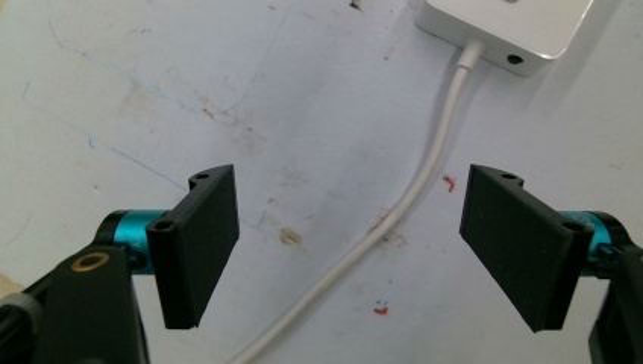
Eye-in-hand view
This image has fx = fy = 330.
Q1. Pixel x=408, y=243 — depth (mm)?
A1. Approximately 222 millimeters.

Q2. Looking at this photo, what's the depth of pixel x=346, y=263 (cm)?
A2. Approximately 22.3 centimeters.

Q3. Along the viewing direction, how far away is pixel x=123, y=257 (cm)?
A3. Approximately 6.7 centimeters.

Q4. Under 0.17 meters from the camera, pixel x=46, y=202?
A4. No.

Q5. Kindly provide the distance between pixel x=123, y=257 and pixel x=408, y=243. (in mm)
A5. Approximately 186 millimeters.

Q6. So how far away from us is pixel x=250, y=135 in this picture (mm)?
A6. Approximately 233 millimeters.

